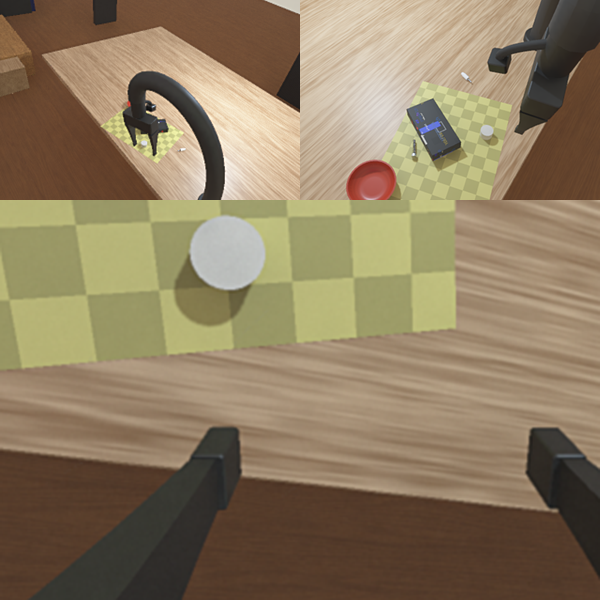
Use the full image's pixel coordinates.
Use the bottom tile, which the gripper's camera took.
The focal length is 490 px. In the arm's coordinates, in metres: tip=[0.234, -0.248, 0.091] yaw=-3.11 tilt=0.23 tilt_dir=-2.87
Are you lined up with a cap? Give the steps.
Cap: pixel (227, 252)
Going straight down, the gripper lands at: (342, 390)
Offset right in the image: about -0.047 m
Offset up in the image: about 0.063 m
Image right, in the arm's axes = (cos(yaw), sin(yaw)) = (cos(-3.11), sin(-3.11)) = (-1.000, -0.032)
Image up, in the arm's axes = (-sin(yaw), cos(yaw)) = (0.032, -1.000)
Move = offset right * image right + offset up * image up = -0.047 * (-1.000, -0.032) + 0.063 * (0.032, -1.000) = (0.049, -0.061) m
New position = tip + move = (0.234, -0.248) + (0.049, -0.061) = (0.283, -0.309) m
Distance to move = sqrt(0.049^2 + (-0.061)^2) = 0.078 m
Lined up (within 0.02 m)? 0.078 >= 0.02, so no
